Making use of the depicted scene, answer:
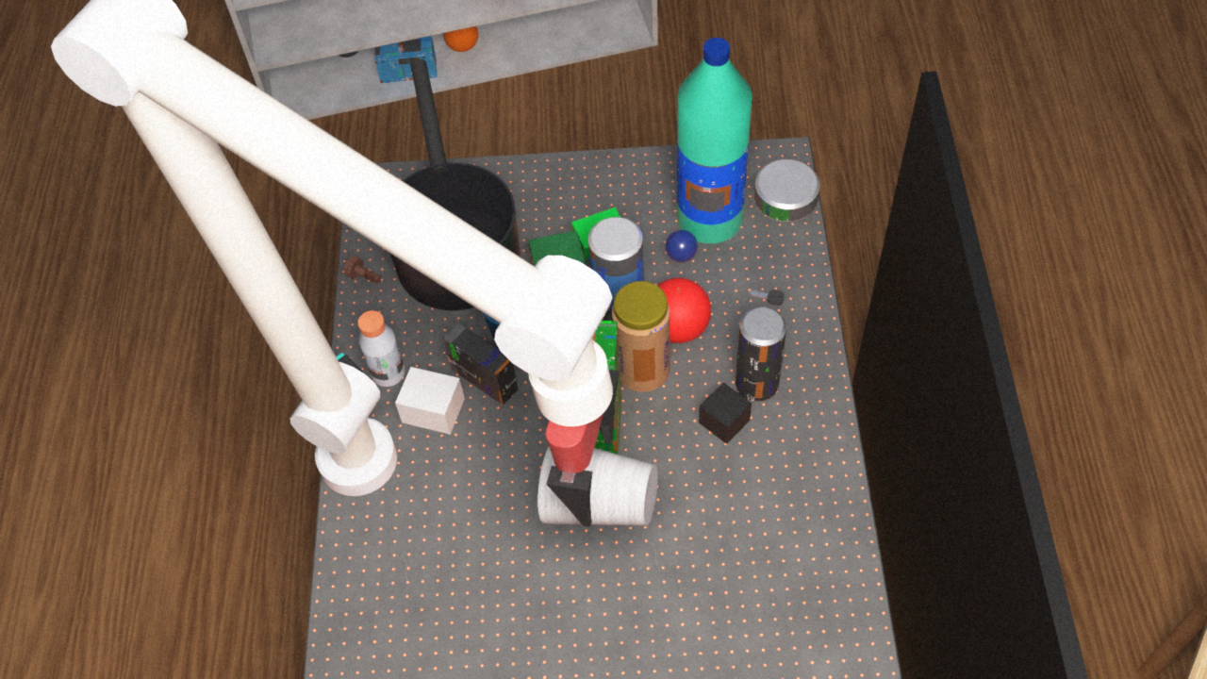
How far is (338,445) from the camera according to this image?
1445mm

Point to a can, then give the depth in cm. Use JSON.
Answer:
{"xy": [760, 354], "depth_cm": 150.5}

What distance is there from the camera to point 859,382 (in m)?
2.340

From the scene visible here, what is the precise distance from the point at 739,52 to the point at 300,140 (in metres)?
2.052

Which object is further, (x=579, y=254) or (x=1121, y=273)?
(x=1121, y=273)

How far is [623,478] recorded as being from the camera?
50.60 inches

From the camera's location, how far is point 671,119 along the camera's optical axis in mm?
2849

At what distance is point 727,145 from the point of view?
157.5 cm

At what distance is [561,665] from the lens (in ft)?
4.693

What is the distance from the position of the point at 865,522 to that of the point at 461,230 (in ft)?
2.236

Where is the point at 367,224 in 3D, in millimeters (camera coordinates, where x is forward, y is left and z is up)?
(1044, 187, 91)

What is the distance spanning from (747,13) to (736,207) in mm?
1453

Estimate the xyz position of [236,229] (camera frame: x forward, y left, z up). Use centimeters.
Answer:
(119.0, 33.2, 9.9)

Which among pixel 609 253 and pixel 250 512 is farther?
pixel 250 512

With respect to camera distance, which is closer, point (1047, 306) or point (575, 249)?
point (575, 249)

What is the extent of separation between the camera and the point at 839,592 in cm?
146.2

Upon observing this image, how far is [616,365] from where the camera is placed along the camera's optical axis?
147.1 centimetres

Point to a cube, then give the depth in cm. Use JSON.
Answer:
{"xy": [724, 413], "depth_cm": 154.2}

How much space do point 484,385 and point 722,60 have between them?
18.85 inches
